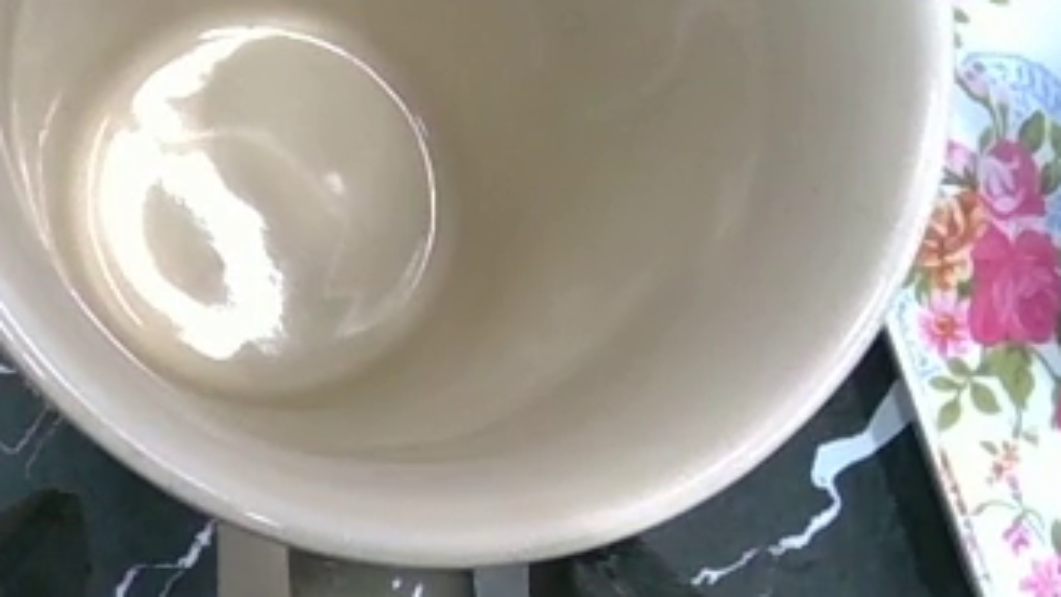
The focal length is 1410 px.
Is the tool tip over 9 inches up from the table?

no

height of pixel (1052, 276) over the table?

0.0 inches

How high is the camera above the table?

10.2 inches

